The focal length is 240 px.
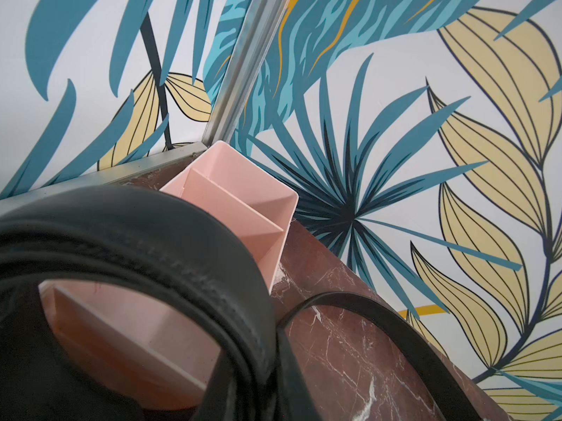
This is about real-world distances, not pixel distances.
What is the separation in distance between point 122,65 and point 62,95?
6.1 cm

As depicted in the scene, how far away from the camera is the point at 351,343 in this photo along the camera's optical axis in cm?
29.3

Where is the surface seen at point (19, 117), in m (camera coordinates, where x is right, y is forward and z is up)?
(-0.216, 0.170, 0.071)

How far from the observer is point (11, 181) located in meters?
0.19

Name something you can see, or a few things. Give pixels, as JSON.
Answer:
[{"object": "divider", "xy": [240, 199]}, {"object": "coiled belt", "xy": [106, 225]}]

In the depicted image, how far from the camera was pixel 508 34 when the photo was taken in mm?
259

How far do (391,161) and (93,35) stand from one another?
35.7cm

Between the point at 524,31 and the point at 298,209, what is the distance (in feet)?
1.04

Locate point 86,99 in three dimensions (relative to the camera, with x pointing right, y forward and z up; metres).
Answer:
(-0.189, 0.208, 0.100)

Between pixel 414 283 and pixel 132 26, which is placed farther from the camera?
pixel 414 283

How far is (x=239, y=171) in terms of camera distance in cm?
30.6

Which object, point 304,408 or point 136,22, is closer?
point 304,408

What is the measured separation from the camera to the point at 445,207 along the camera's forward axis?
0.34 meters

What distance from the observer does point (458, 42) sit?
274 millimetres

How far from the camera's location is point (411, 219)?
1.197ft

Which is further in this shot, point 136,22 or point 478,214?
point 478,214

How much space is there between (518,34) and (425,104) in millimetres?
86

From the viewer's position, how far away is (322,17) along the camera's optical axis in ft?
1.03
